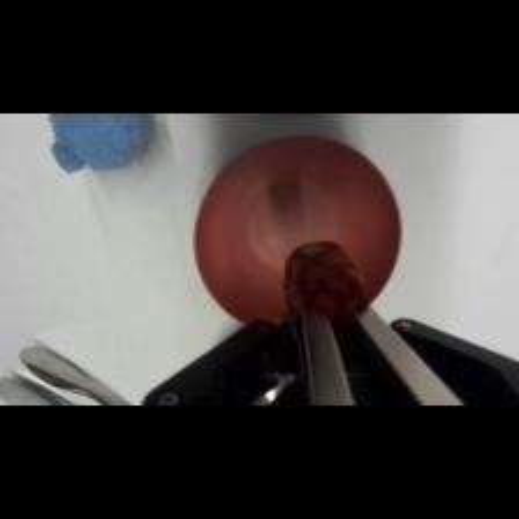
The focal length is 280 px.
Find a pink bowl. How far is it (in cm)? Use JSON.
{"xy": [249, 232], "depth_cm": 28.6}
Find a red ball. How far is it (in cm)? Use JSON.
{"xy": [325, 279], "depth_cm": 12.0}
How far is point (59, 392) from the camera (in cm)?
35.9
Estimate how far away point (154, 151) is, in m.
0.263
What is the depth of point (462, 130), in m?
0.260
